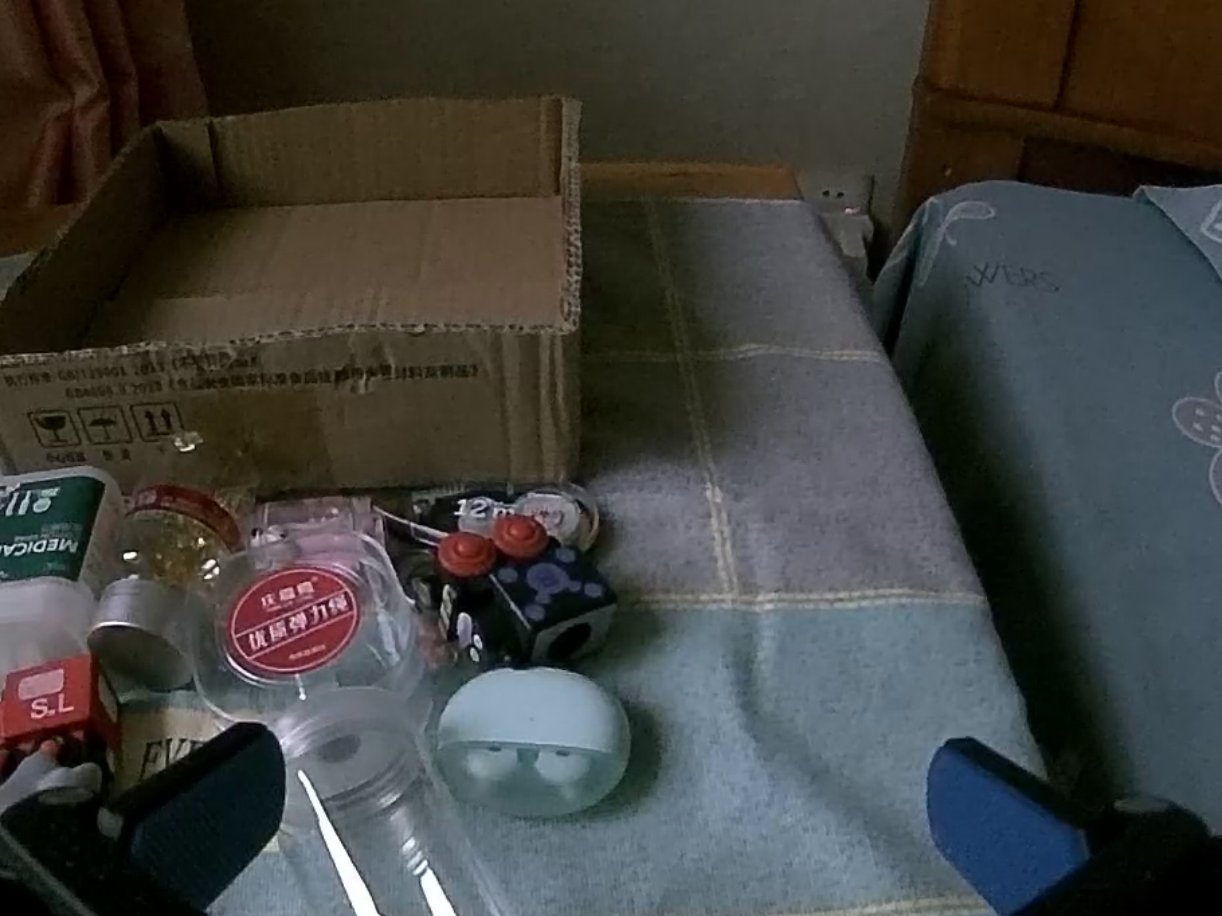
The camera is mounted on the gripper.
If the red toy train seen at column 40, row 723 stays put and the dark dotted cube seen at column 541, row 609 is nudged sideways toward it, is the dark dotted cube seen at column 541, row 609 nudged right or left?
Left
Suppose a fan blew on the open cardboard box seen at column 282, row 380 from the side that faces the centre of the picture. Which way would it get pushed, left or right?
Left
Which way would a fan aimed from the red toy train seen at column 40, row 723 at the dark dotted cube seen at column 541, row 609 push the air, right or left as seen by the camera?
Right
